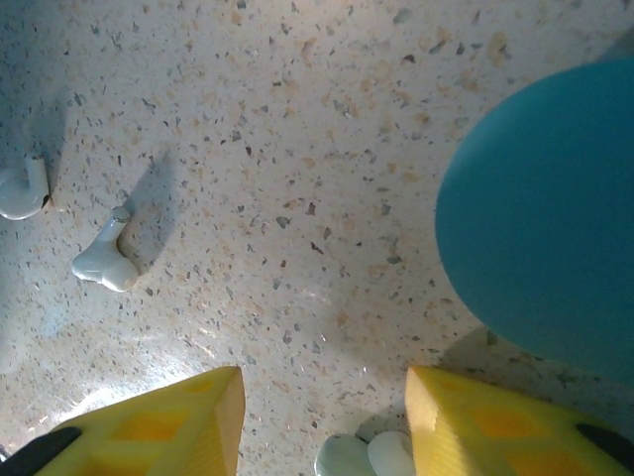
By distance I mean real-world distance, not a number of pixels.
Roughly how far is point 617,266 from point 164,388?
0.079 metres

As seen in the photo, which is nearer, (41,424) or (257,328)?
(257,328)

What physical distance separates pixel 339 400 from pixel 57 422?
0.205m

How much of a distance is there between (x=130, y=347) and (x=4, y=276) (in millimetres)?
115

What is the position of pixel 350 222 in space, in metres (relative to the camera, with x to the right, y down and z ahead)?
(0.008, -0.005, 0.093)

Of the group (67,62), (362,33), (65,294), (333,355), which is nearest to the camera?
(362,33)

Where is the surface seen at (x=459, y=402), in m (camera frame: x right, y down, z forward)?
(0.026, 0.029, 0.071)

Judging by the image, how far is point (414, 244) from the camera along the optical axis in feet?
0.282

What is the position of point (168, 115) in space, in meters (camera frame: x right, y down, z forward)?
(-0.045, -0.038, 0.117)

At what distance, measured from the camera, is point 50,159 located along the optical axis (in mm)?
160

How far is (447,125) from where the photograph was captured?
7.7cm

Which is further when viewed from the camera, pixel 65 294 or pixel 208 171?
pixel 65 294

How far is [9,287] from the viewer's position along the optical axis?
0.215 metres

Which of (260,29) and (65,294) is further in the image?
(65,294)

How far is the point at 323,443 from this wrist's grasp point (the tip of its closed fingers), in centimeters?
2.6

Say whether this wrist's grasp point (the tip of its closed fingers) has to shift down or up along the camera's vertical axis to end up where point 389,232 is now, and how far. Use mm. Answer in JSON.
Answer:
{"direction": "up", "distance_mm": 37}

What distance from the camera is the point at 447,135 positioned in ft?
0.253

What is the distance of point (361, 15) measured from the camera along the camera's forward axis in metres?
0.081

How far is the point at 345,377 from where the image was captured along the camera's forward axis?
10.4 centimetres

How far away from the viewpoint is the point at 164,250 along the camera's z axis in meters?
0.133

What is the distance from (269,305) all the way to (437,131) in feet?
0.216

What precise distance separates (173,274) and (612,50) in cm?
12.8

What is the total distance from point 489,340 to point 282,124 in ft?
0.227

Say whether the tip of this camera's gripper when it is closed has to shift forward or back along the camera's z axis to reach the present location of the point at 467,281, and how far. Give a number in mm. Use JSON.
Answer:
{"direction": "back", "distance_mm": 35}

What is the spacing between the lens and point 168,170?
123 millimetres

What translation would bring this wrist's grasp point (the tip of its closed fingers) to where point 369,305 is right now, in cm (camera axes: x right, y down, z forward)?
(1.1, -1.9, 0.3)

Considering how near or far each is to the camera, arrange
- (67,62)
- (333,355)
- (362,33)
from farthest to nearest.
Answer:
(67,62) > (333,355) > (362,33)
